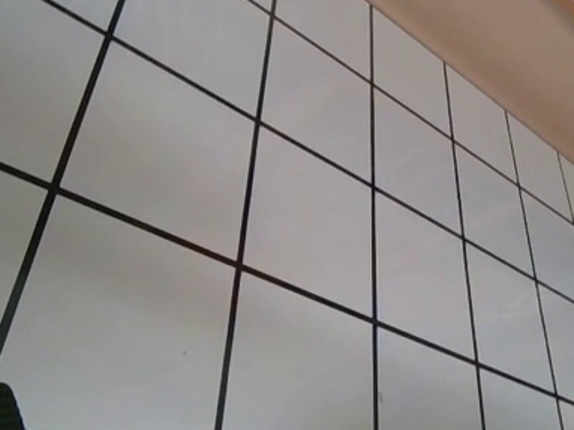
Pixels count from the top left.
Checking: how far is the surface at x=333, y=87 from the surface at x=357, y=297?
16.1 cm.
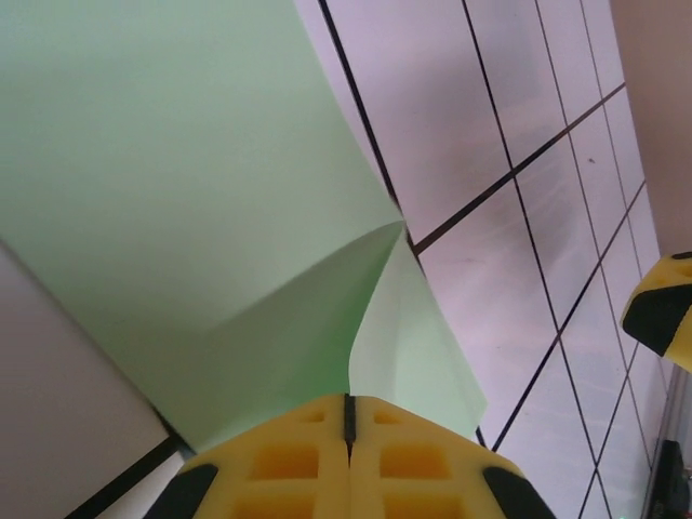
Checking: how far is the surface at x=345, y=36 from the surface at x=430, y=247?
8.2 cm.
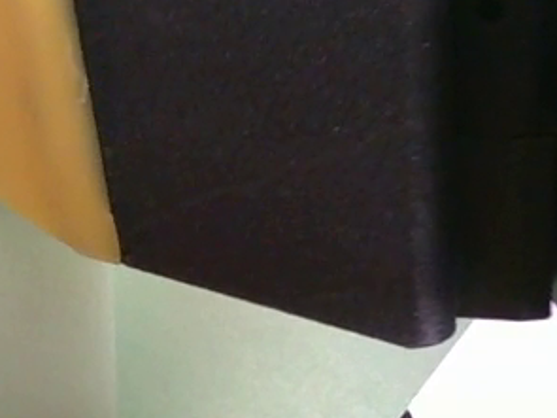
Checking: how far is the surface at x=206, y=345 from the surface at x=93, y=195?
5.7 cm.
